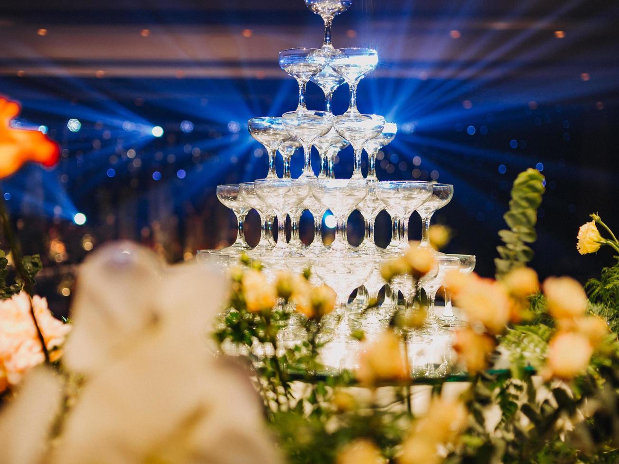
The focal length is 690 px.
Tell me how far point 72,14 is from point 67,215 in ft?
5.71

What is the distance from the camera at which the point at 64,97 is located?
18.2ft

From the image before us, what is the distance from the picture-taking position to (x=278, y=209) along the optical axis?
3.99ft

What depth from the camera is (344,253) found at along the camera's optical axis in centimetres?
117

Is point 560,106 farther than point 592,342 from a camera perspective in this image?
Yes

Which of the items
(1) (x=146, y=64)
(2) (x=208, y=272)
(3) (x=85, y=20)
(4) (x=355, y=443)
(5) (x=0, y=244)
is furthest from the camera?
(1) (x=146, y=64)

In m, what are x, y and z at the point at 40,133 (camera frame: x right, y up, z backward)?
(-0.12, 0.04, -0.30)

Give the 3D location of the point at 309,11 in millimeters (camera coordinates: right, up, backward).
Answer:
(-3, 1287, -4013)

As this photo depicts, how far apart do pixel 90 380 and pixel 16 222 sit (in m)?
5.23

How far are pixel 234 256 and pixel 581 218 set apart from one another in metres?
4.76

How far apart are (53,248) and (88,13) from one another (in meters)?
1.74

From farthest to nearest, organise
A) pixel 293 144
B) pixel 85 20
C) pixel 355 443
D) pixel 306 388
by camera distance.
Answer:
pixel 85 20 → pixel 293 144 → pixel 306 388 → pixel 355 443

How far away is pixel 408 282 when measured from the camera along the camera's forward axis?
1094mm

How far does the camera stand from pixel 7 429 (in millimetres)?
212

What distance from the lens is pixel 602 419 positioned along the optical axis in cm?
33

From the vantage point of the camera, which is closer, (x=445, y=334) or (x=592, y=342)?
(x=592, y=342)

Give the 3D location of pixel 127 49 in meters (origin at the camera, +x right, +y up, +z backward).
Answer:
(-1.30, 1.30, -4.87)

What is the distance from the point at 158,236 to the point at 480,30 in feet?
9.27

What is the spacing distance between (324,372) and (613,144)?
5.27 metres

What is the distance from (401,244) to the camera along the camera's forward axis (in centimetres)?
134

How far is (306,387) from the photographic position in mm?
380

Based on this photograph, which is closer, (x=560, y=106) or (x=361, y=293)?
(x=361, y=293)

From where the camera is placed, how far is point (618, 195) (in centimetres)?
531
